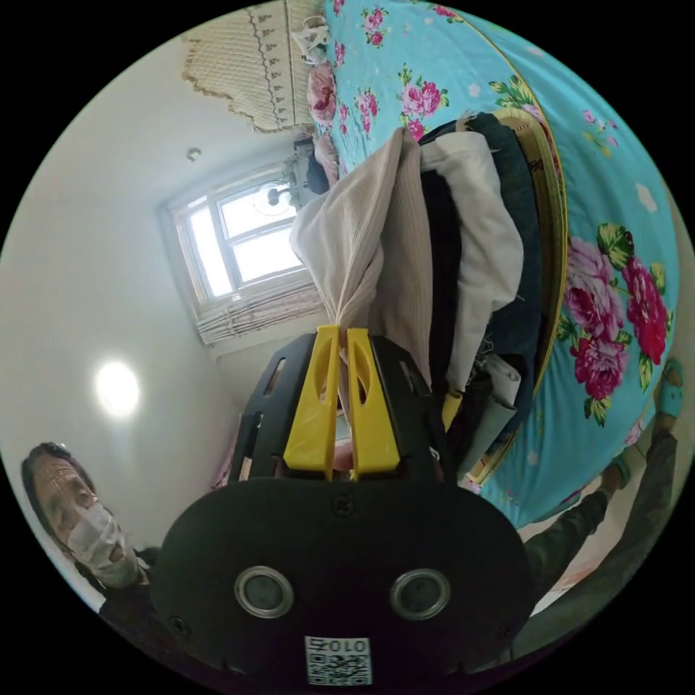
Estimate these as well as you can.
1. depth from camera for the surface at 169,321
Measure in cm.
Estimated at 225.1 centimeters.
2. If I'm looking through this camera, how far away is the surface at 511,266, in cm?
I'd say 16.5 centimeters.
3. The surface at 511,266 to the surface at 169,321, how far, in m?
Approximately 3.504 meters.
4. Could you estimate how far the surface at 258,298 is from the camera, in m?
Its depth is about 2.897 meters.
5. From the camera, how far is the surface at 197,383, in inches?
The depth is 106.0 inches.
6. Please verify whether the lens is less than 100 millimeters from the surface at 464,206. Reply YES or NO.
NO
